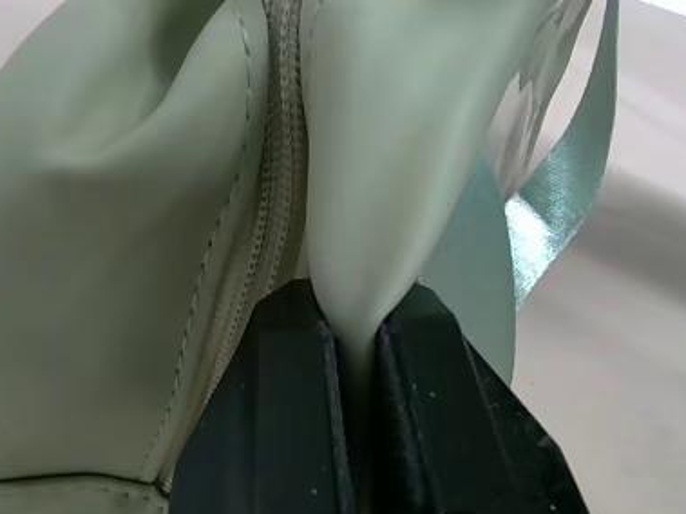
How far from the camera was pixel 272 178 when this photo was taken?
0.315 feet

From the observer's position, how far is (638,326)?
309 millimetres

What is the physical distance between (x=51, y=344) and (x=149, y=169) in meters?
0.03

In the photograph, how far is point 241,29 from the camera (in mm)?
94

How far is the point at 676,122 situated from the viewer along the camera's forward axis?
0.47 meters

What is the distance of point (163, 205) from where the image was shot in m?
0.10

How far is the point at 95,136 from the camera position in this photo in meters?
0.10

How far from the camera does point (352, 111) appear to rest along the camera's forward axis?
0.284 feet

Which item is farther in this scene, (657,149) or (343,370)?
(657,149)

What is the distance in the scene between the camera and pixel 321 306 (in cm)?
8.4

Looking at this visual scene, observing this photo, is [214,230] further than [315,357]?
Yes

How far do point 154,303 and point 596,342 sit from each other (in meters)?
0.23

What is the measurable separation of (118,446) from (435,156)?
6.7 cm

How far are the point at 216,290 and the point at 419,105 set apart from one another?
38mm

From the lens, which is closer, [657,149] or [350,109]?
[350,109]

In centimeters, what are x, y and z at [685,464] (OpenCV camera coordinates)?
(11.9, 7.3, 26.0)

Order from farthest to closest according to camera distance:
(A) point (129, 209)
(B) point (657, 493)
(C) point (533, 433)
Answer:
1. (B) point (657, 493)
2. (A) point (129, 209)
3. (C) point (533, 433)

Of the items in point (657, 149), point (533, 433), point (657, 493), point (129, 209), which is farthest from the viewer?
point (657, 149)

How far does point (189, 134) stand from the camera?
0.09m

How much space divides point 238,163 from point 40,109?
30mm

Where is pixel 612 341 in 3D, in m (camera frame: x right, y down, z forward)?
(0.108, 0.034, 0.298)

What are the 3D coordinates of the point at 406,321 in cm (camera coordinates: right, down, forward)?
(0.7, 0.7, 7.7)

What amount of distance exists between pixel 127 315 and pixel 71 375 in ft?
0.04
